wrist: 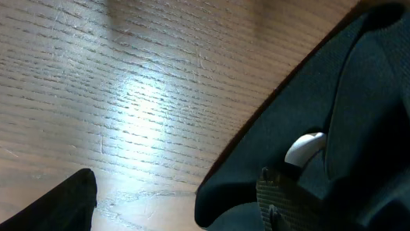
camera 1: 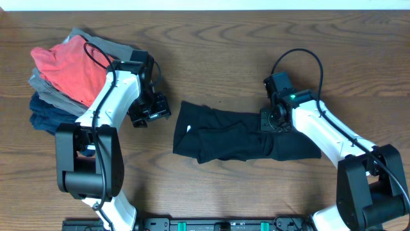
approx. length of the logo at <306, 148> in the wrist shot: 0.03 m
